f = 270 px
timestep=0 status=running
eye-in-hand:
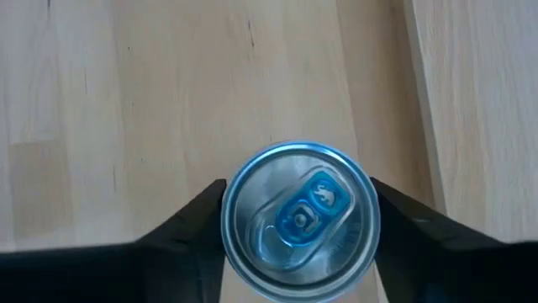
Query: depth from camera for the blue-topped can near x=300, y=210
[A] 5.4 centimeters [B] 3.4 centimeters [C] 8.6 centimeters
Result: [C]
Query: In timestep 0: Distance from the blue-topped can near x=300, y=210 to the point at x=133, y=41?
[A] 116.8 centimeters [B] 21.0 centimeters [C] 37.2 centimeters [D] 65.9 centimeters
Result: [B]
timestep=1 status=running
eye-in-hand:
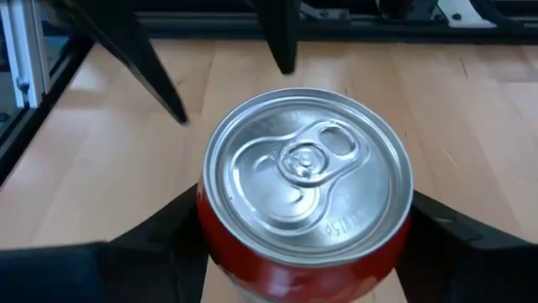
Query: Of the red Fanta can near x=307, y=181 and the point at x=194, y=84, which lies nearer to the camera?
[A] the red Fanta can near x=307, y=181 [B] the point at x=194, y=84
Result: [A]
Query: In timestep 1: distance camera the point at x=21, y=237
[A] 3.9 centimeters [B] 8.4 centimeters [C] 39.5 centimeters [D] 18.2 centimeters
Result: [D]
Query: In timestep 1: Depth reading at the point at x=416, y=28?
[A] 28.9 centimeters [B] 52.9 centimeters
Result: [A]
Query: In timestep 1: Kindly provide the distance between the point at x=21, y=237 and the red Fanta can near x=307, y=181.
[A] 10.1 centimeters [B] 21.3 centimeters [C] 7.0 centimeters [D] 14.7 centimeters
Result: [B]
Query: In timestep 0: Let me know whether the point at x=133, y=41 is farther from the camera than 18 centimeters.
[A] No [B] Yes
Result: [B]
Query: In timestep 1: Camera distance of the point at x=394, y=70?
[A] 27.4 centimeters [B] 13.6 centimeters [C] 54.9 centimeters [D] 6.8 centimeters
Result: [A]
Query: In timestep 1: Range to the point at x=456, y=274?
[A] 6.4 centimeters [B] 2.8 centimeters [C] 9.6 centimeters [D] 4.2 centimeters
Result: [A]
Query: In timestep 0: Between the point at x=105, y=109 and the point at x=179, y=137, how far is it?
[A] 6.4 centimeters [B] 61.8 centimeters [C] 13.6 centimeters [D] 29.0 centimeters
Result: [A]
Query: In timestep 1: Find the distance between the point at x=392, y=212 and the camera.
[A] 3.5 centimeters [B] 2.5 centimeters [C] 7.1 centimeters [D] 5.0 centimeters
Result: [C]
